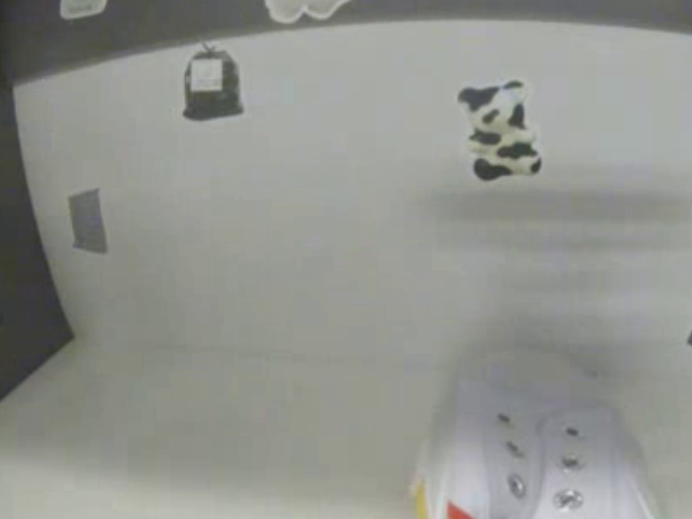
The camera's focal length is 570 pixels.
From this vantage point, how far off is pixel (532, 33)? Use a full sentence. Measured from the camera, pixel (532, 33) is 21.1 centimeters away.
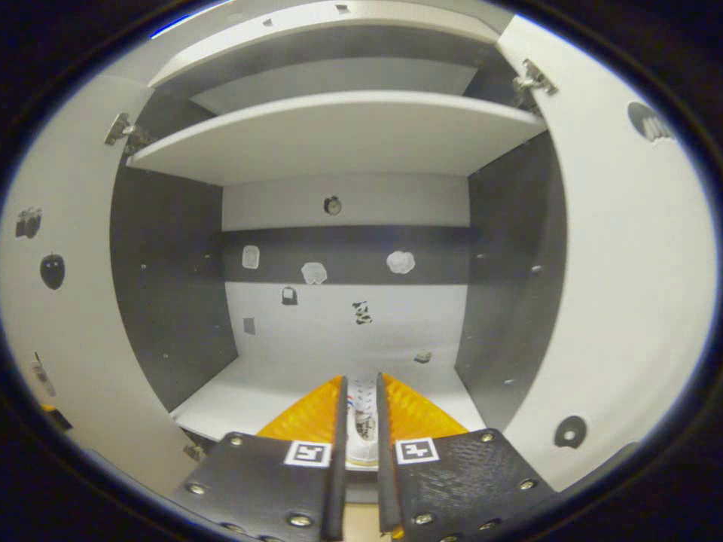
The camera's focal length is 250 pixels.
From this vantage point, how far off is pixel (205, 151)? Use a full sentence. Measured from the camera, pixel (205, 151) is 22.1 centimeters away.
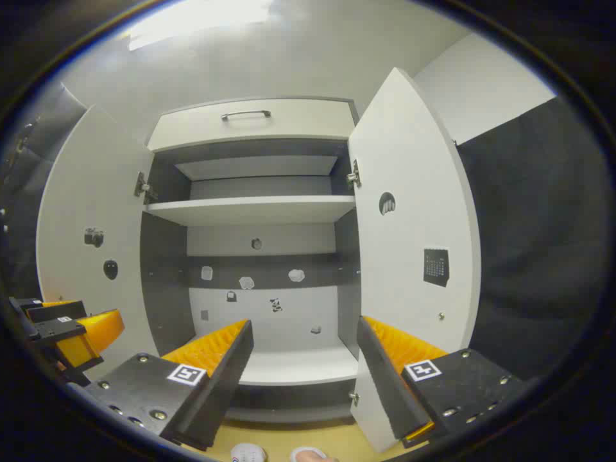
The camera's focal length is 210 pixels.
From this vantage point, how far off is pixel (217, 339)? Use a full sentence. Measured from the camera, pixel (217, 339) is 10.7 centimeters away.
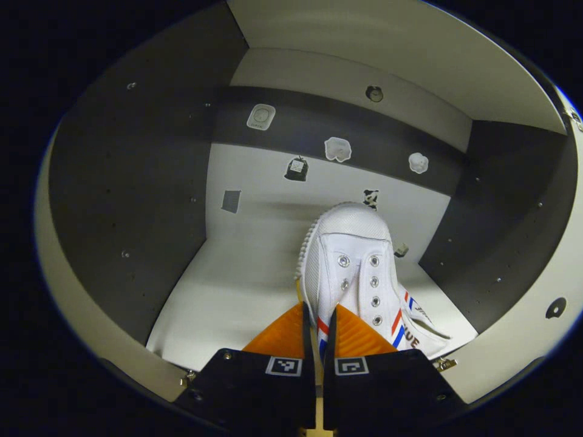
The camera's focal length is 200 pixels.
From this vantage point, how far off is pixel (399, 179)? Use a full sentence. Measured from the camera, pixel (399, 179) is 31.0 centimeters away.
